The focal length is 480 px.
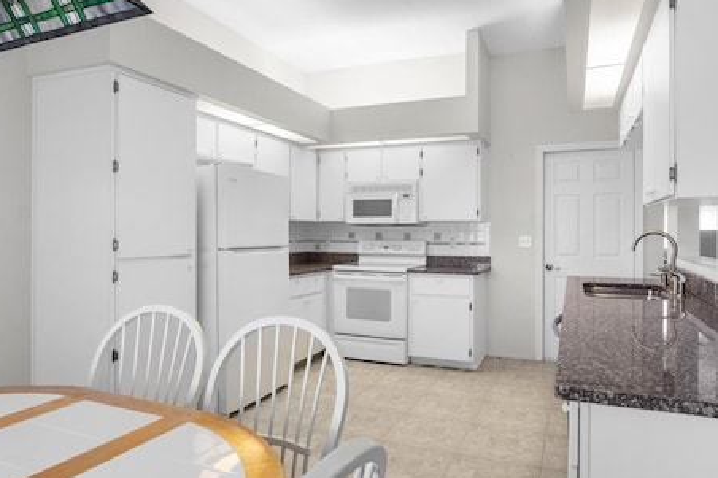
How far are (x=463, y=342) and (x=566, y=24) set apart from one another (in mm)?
2733

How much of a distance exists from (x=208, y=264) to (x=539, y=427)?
231 cm

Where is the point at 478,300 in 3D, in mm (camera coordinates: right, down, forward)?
(1088, 555, 4280)

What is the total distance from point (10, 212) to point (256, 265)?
1.40 metres

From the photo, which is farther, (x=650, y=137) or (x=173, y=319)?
(x=173, y=319)

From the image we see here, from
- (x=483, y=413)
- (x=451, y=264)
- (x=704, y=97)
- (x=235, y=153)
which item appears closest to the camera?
(x=704, y=97)

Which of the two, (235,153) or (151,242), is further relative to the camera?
(235,153)

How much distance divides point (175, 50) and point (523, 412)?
314 centimetres

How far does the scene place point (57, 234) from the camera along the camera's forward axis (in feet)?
8.73

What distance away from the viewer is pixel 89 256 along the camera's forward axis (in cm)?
256

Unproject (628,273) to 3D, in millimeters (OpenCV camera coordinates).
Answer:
(2353, 304, 4057)

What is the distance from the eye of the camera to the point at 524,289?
14.4 feet

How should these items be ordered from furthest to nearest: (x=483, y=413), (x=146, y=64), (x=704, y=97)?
(x=483, y=413) → (x=146, y=64) → (x=704, y=97)

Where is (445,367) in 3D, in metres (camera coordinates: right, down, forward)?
(0.78, 1.14, 4.26)

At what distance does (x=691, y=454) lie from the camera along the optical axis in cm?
100

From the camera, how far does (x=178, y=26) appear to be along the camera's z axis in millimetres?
3523

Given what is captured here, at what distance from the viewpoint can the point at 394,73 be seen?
4.81m

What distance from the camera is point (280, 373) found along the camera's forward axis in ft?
12.2

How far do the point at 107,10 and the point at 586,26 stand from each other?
197 centimetres

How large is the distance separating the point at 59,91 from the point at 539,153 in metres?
3.66

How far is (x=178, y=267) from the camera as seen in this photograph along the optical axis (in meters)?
2.93

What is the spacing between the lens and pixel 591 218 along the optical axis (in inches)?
165

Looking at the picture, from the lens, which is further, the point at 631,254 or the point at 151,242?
the point at 631,254
